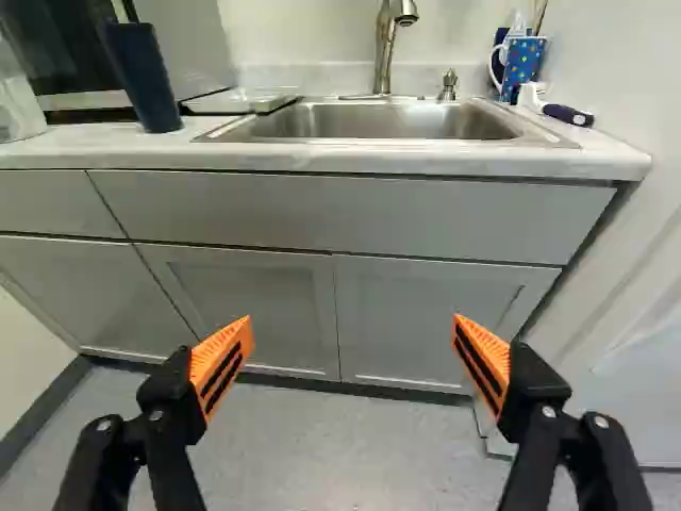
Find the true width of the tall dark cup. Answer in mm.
76
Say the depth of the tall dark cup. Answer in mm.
402
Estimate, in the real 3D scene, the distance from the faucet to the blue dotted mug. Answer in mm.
324
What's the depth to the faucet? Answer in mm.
612
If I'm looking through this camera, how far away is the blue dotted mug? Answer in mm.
583
